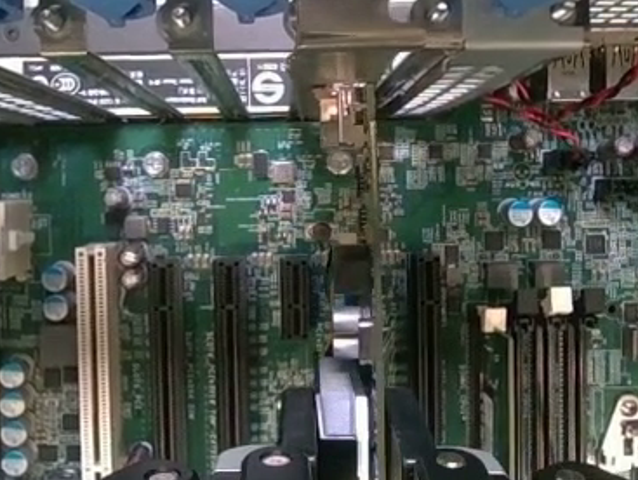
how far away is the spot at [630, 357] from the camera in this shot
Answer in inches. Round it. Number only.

9

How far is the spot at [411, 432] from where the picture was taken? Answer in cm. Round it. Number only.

12

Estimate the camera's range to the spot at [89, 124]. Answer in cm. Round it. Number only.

21

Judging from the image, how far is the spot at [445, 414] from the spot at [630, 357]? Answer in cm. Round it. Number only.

6

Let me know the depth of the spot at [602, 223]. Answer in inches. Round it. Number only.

9

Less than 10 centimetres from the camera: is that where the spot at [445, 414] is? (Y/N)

N

